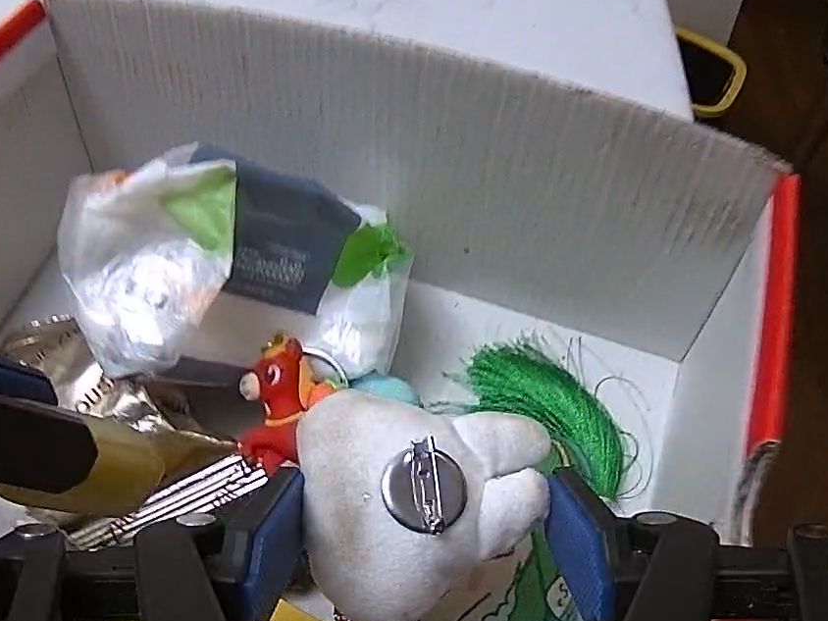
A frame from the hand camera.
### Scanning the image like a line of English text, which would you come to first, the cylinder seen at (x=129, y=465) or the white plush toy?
the cylinder

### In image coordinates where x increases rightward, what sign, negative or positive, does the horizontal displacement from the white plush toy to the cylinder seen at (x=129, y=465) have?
negative

